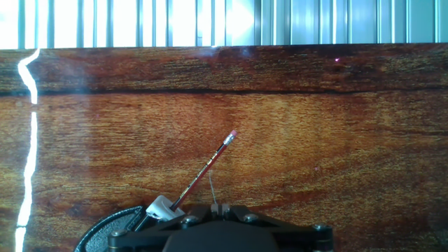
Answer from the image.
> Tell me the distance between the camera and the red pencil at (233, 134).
14.4 inches
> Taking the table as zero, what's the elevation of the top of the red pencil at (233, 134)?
2.3 inches
